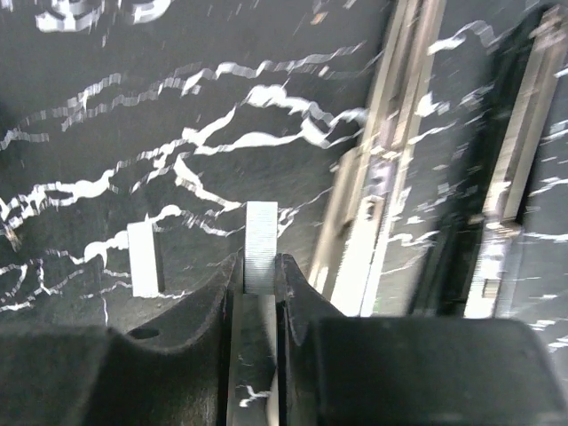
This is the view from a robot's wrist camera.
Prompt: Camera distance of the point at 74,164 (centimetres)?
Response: approximately 20.2 centimetres

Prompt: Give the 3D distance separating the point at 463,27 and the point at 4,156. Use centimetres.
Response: approximately 28.0 centimetres

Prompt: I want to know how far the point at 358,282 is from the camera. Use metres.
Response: approximately 0.173 metres

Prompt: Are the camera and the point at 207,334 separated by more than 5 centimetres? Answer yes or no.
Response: yes

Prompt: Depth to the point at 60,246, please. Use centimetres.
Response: approximately 19.2 centimetres

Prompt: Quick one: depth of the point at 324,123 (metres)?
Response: approximately 0.221 metres

